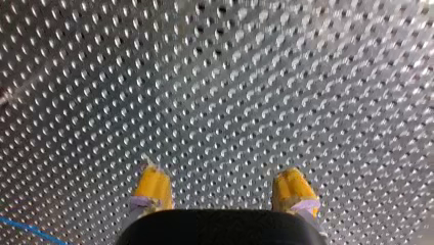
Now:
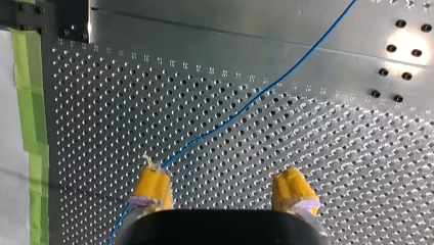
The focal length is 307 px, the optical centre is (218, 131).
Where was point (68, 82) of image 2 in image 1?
out of view
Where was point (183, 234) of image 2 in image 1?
on the gripper
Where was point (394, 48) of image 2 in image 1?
out of view
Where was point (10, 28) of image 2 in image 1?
out of view
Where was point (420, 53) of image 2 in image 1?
out of view
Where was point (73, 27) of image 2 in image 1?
out of view
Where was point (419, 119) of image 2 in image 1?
out of view
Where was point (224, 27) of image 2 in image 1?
out of view
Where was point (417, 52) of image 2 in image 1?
out of view
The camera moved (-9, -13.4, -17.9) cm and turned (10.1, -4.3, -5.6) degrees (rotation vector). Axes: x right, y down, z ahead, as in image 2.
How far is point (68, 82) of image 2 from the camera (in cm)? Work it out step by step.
Match in image 1: out of view, so can't triangulate
Depth by eye ≈ 49.7 cm
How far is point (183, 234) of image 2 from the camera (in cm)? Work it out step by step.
Match in image 1: it moves with the camera, so can't triangulate
Depth by eye ≈ 7.7 cm
